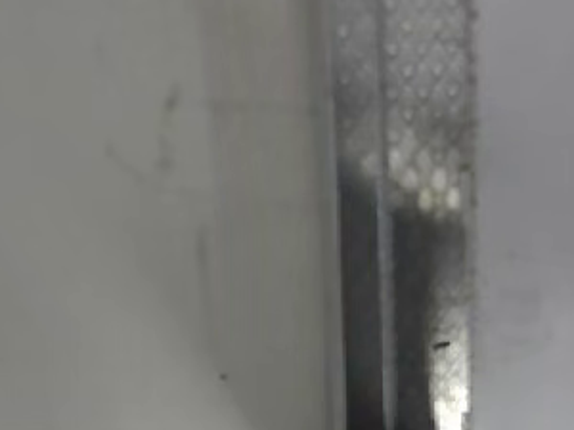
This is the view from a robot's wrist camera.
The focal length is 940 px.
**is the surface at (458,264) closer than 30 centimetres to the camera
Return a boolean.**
True

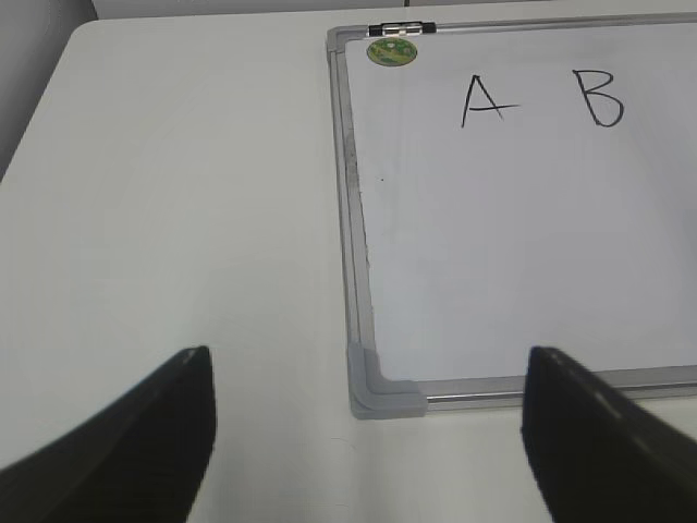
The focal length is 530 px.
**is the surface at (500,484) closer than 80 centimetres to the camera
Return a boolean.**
True

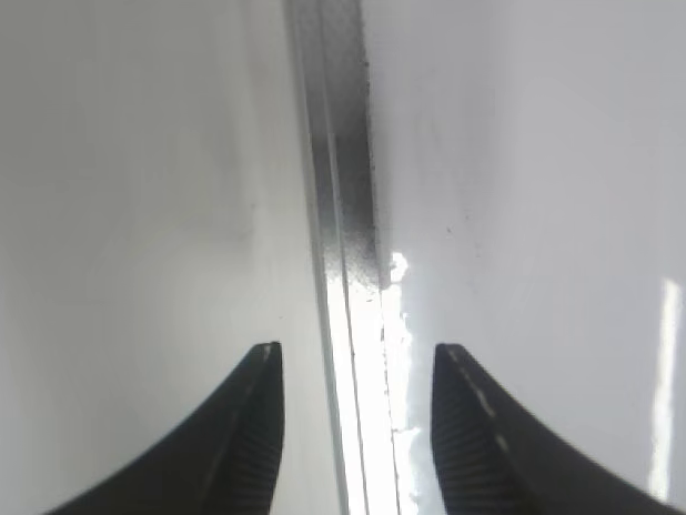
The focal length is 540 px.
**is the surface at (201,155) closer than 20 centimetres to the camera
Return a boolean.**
True

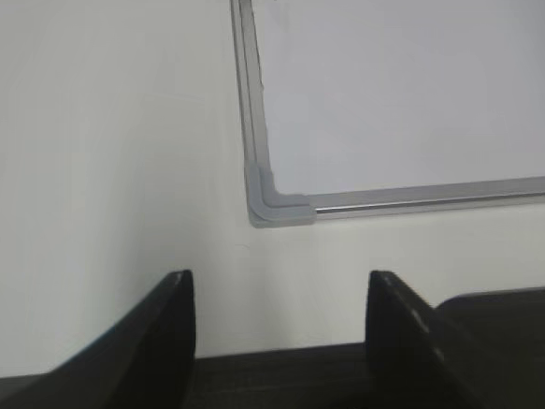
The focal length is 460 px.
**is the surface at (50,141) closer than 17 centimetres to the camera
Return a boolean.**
False

